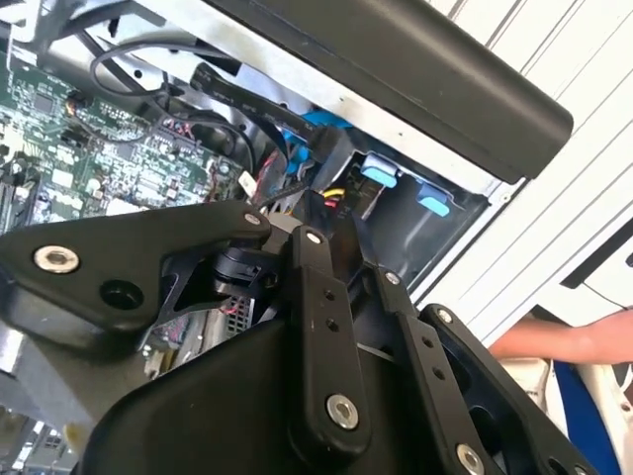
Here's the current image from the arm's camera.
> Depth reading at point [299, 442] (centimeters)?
6.2 cm
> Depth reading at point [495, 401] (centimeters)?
9.3 cm
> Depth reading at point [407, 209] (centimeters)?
24.9 cm
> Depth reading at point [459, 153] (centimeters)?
16.4 cm
